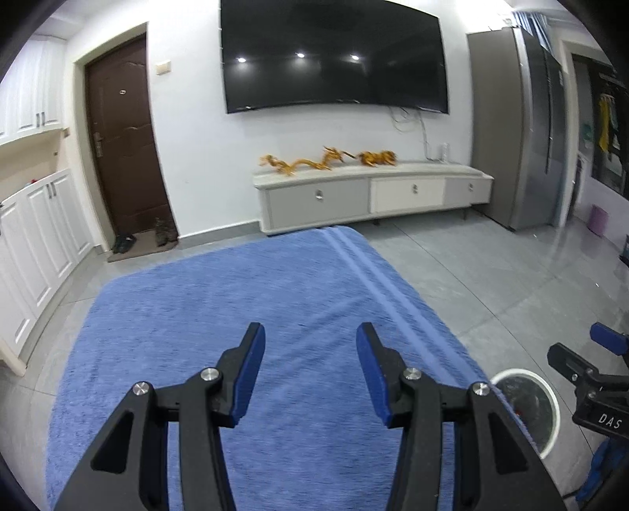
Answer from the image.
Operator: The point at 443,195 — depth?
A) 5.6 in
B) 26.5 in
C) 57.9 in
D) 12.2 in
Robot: C
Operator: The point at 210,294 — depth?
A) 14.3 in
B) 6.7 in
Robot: A
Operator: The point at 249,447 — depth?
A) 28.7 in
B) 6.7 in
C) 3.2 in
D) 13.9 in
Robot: B
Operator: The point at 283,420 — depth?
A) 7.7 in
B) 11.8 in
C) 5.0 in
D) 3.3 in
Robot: A
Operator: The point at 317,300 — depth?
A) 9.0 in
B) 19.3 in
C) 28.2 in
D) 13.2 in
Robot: D
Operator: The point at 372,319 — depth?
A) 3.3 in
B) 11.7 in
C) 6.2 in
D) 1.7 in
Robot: B
